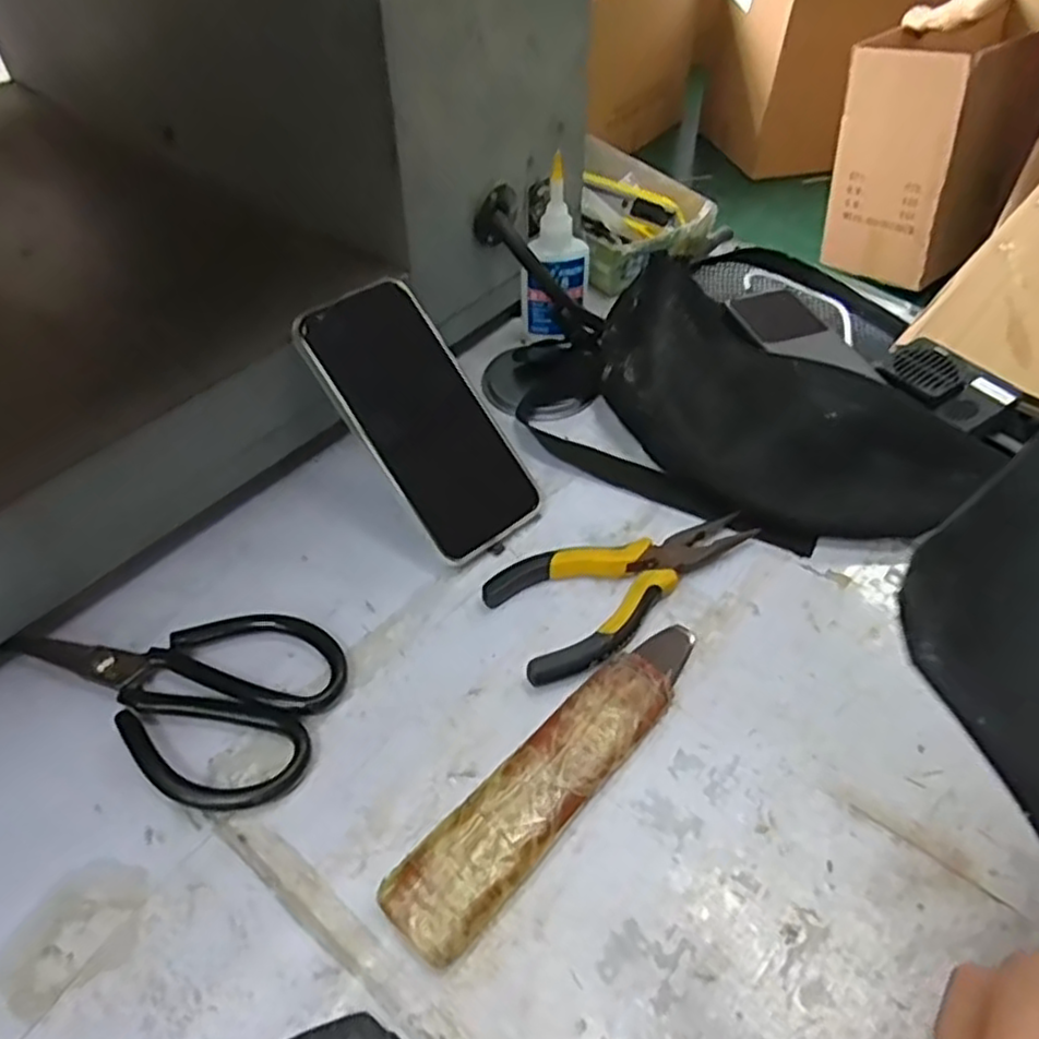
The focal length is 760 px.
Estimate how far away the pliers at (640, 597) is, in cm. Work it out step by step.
Edges: (482, 595), (756, 533)
True span parallel to the image plane ≈ 15.3 cm
Span in pixels = √((756 − 482)² + (595 − 533)²) = 281 px
Distance from the camera = focal length × true span / span in pixels = 760 × 15.3 / 281 = 41.4 cm
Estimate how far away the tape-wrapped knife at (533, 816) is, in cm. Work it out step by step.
Edges: (400, 932), (693, 639)
True span parallel to the image plane ≈ 18.8 cm
Span in pixels = √((693 − 400)² + (932 − 639)²) = 414 px
Distance from the camera = focal length × true span / span in pixels = 760 × 18.8 / 414 = 34.5 cm
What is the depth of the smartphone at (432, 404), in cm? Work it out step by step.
Edges: (340, 298), (498, 542)
True span parallel to the image plane ≈ 16.7 cm
Span in pixels = √((498 − 340)² + (542 − 298)²) = 291 px
Distance from the camera = focal length × true span / span in pixels = 760 × 16.7 / 291 = 43.6 cm
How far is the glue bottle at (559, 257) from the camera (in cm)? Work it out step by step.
Edges: (563, 165), (525, 332)
True span parallel to the image plane ≈ 11.8 cm
Span in pixels = √((563 − 525)² + (332 − 165)²) = 171 px
Distance from the camera = focal length × true span / span in pixels = 760 × 11.8 / 171 = 52.4 cm
